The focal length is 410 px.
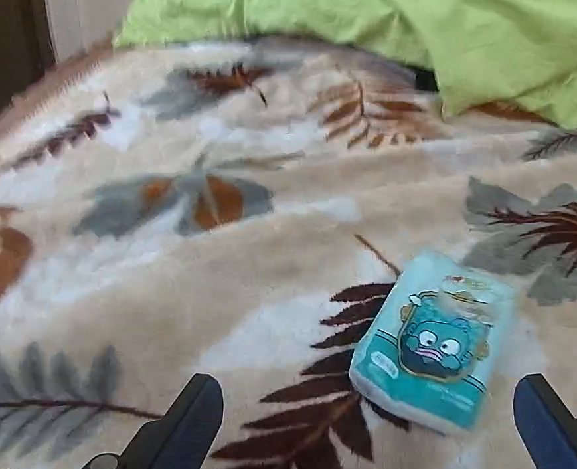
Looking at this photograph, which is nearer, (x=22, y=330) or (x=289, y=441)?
(x=289, y=441)

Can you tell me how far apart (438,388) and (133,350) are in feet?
0.439

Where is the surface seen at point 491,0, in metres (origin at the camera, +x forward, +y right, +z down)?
(0.307, 0.178, -0.229)

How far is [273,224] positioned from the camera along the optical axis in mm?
219

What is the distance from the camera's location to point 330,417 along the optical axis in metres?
0.150

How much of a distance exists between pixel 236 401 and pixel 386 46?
0.349 meters

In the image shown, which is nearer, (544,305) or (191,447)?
(191,447)

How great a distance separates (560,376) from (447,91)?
0.269m

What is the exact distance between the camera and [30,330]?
0.180 meters

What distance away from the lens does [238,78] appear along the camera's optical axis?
39.4 centimetres

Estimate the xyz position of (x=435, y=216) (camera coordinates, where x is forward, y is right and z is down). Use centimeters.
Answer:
(23.7, 8.9, -1.2)

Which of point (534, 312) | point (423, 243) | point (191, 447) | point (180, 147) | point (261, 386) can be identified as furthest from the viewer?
point (180, 147)

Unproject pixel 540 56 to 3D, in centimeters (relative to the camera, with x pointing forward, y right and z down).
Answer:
(32.0, 23.8, -18.5)

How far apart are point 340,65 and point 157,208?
26.3 cm

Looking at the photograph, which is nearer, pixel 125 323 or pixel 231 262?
pixel 125 323

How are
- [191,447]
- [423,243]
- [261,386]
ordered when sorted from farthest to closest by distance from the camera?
[423,243]
[261,386]
[191,447]

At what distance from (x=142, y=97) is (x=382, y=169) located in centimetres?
27.0

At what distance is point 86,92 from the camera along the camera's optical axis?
41.9 centimetres

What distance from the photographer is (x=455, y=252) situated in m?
0.216

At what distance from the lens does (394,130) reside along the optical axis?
319 millimetres

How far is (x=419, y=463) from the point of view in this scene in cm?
13.3

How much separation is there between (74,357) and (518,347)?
214mm

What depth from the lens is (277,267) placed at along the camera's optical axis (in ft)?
0.670
